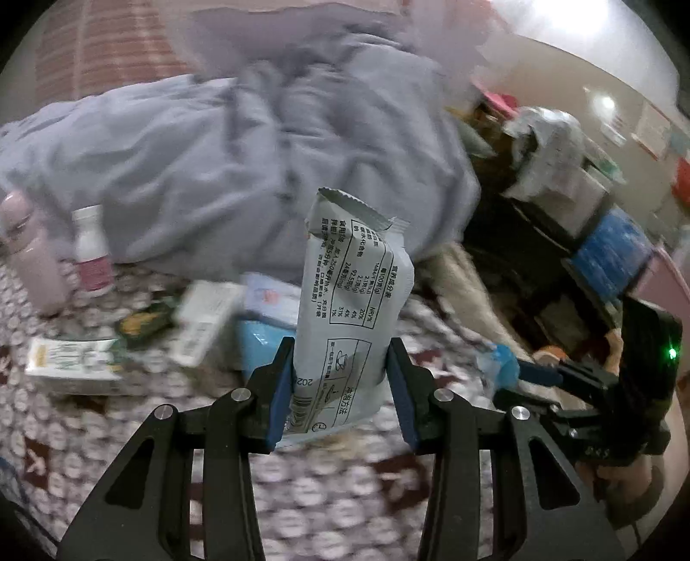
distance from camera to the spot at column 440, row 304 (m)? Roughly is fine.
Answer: ~0.34 m
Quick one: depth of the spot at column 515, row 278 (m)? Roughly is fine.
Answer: ~1.31 m
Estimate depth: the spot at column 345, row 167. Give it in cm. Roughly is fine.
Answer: ~27 cm
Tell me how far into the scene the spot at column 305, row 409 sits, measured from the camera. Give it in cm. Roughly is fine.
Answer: ~11 cm
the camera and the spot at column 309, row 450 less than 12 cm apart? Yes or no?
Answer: No
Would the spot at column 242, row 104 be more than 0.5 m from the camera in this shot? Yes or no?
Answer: No
